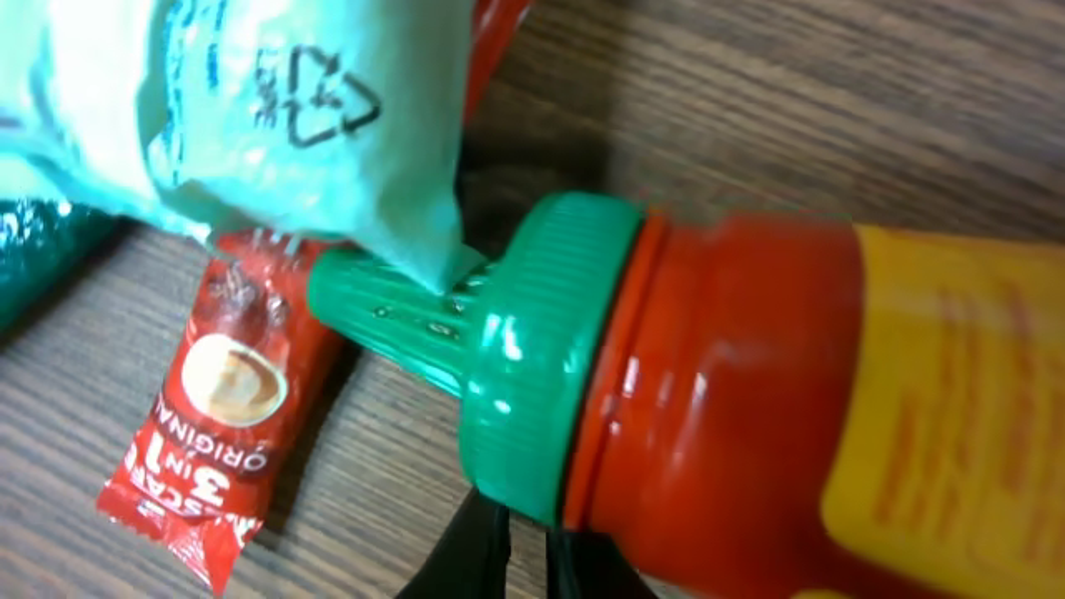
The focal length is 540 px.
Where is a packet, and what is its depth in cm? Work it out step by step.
Location: (187, 491)
Endpoints: (170, 372), (296, 432)
Apparent size = √((296 - 170)² + (432 - 372)²) = 140 px
Actual size ≈ 2.5 cm
Depth = focal length × actual size / apparent size = 540 × 2.5 / 140 = 9.6 cm
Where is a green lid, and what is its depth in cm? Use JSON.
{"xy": [496, 340], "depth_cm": 6.2}
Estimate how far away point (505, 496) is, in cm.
6.7
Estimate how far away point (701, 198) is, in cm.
8.3
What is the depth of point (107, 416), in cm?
11.8
